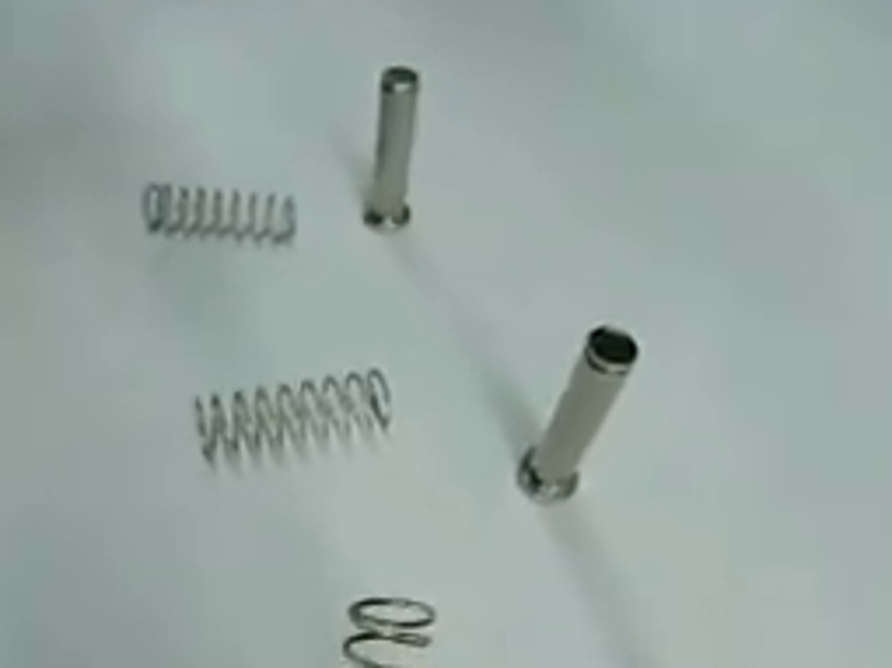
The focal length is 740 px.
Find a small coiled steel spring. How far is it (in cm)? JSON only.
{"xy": [327, 410], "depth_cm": 20.5}
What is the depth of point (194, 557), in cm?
18.0
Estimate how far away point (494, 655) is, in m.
0.17
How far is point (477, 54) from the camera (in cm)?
32.1
